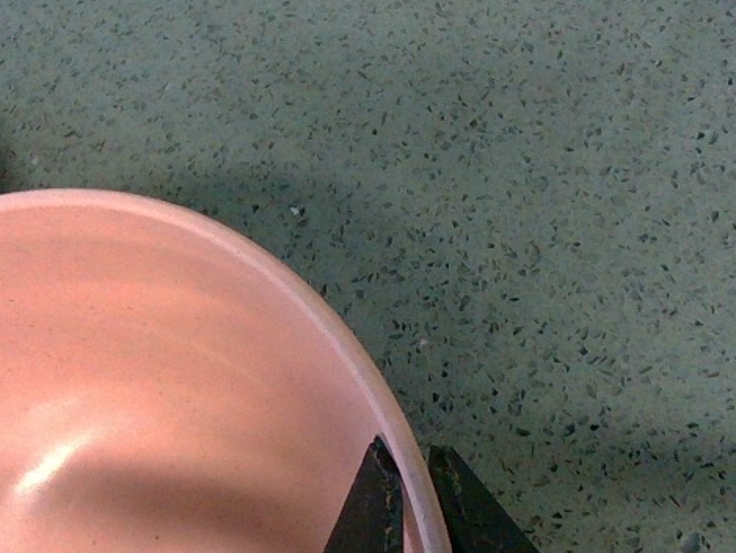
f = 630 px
Report the depth value at point (223, 451). I need it in m.
=> 0.130
At what distance from the camera does point (430, 197) appear in m?
=> 0.182
What's the range from the camera to point (68, 519) in m?
=> 0.131
Does point (113, 54) fall at a range of less than 0.1m from the camera?
=> no
distance point (223, 451) and point (520, 140)
I need it in m.
=> 0.119
Camera-to-point (52, 137) range in m?
=> 0.212
What distance is point (424, 266) from the camera at in m?
=> 0.174
